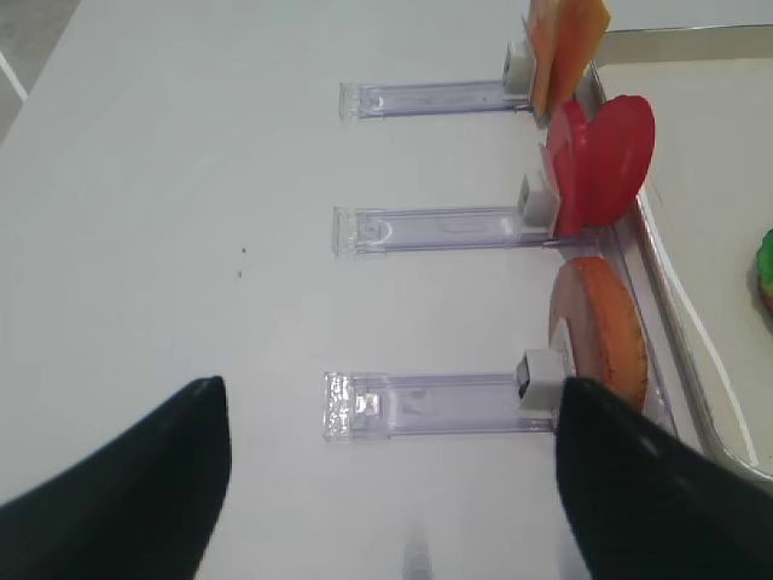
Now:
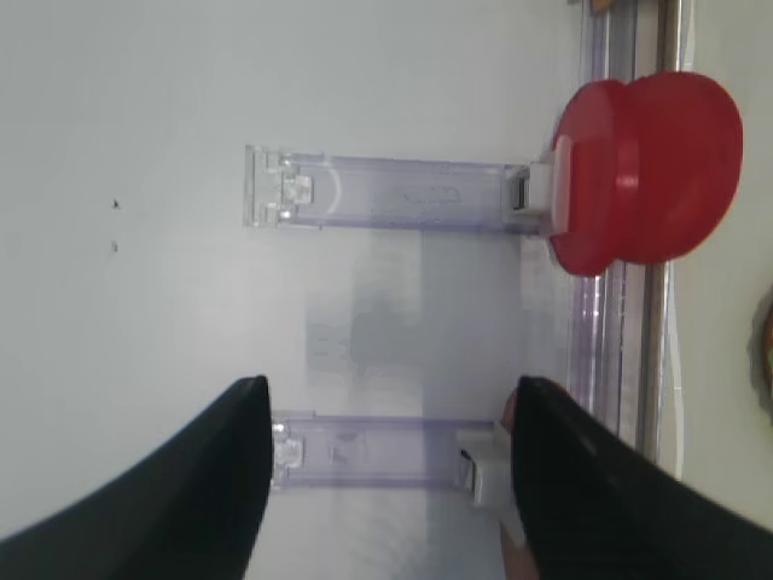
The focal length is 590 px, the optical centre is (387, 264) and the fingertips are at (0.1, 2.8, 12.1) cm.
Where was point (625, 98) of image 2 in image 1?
[577, 112]
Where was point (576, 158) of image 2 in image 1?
[557, 165]
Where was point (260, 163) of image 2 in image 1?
[342, 217]
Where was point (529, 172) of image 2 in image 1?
[526, 176]
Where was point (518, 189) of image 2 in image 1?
[523, 197]
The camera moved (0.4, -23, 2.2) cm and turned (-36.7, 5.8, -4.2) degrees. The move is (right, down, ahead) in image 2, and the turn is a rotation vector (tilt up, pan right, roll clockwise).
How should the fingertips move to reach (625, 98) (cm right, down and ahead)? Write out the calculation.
Same point in image 1: (577, 112)
Lens distortion: small
With the camera's turn undone = (577, 112) rotated by (36.7, -5.8, 4.2) degrees = (624, -423)
Parallax in y = -423 - 98 = -521 px
Pixels from centre = -423 - 264 = -687 px
Depth = (focal length * move down - pixels from centre * move ahead) / parallax = (590 * (-23) - (-687) * 2.2) / (-521) = (-13570 - (-1511.4)) / (-521) = -12058.6 / (-521) = 23.1 cm
Right of the camera ≈ 9.2 cm
Down from the camera ≈ -6.4 cm
Offset = (right, down, depth) - fingertips = (9.2, -6.4, 23.1) - (0.1, 2.8, 12.1) = (9.1, -9.2, 11.0) cm
Between the fingers? no
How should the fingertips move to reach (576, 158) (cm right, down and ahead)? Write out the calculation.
Same point in image 1: (557, 165)
Lens distortion: small
With the camera's turn undone = (557, 165) rotated by (36.7, -5.8, 4.2) degrees = (573, -319)
Parallax in y = -319 - 158 = -477 px
Pixels from centre = -319 - 264 = -583 px
Depth = (focal length * move down - pixels from centre * move ahead) / parallax = (590 * (-23) - (-583) * 2.2) / (-477) = (-13570 - (-1282.6)) / (-477) = -12287.4 / (-477) = 25.8 cm
Right of the camera = (x - centre x) * depth / focal length = (576 - 387) * 25.8 / 590 = 8.3 cm
Down from the camera = (y - centre y) * depth / focal length = (158 - 264) * 25.8 / 590 = -4.6 cm
Offset = (right, down, depth) - fingertips = (8.3, -4.6, 25.8) - (0.1, 2.8, 12.1) = (8.2, -7.4, 13.7) cm
Between the fingers? no
